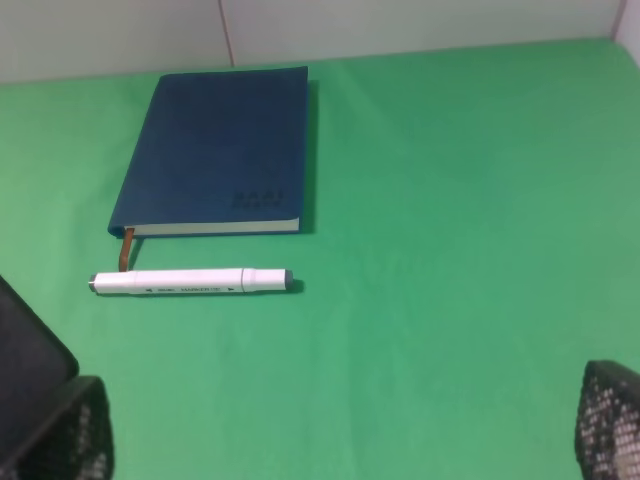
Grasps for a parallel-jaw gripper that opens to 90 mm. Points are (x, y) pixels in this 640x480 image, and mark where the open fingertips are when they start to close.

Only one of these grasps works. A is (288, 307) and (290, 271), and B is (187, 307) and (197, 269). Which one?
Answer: B

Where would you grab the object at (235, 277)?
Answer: [[213, 320], [221, 258]]

